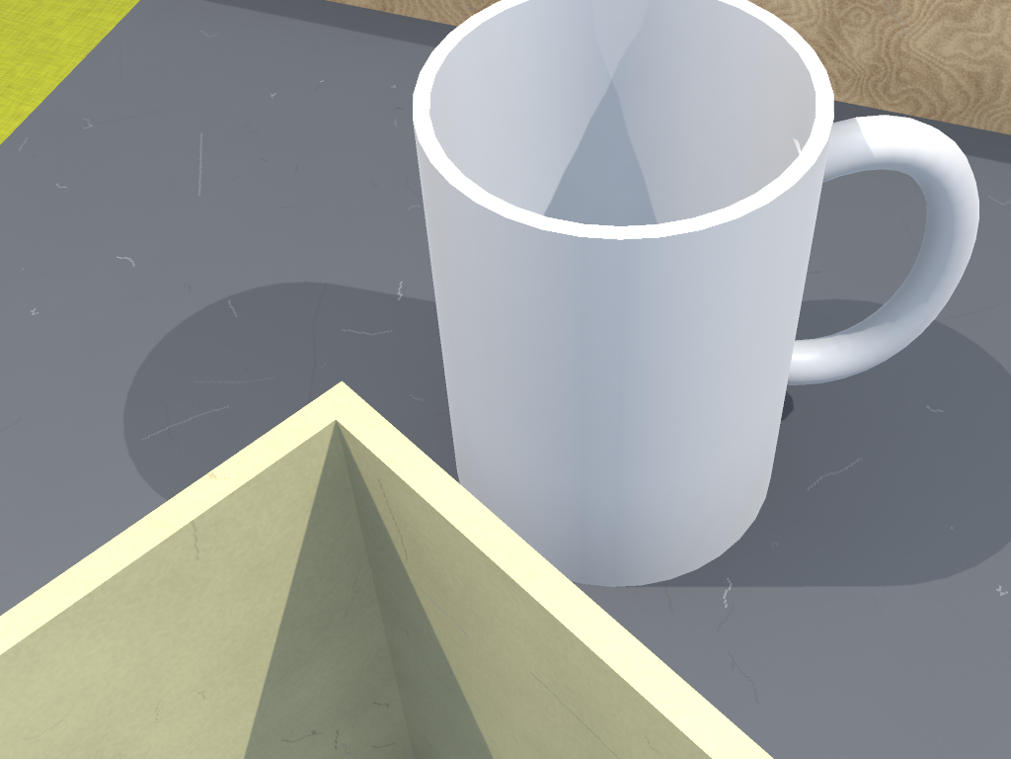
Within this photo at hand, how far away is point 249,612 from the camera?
0.177 metres

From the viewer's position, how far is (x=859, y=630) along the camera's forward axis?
278mm

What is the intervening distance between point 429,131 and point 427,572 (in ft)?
0.287

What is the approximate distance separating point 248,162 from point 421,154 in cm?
16.9

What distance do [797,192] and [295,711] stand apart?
11.5cm

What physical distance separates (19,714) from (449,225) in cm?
10.9

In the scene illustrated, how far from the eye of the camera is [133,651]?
0.164 m

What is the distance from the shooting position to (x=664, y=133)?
0.280 m

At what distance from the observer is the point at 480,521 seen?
0.510 ft

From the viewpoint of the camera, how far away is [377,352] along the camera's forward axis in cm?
33.5

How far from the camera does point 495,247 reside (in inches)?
8.71

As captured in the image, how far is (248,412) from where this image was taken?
1.064ft

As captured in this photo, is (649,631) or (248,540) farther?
(649,631)

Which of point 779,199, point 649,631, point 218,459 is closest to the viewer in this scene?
point 779,199

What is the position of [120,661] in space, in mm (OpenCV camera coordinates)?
(-47, 35, 163)

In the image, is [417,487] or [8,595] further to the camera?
[8,595]

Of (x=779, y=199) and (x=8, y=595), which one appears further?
(x=8, y=595)

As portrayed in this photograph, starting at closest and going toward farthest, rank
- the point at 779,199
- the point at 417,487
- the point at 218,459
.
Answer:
the point at 417,487 → the point at 779,199 → the point at 218,459

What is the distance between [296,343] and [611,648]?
20.9 centimetres

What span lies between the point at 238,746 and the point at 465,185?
0.095 metres

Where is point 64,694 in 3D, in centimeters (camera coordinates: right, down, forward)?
(-5.3, 3.8, 15.9)

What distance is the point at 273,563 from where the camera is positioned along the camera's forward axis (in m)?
0.175

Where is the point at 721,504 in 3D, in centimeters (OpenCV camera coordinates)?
(4.5, 2.6, 27.5)
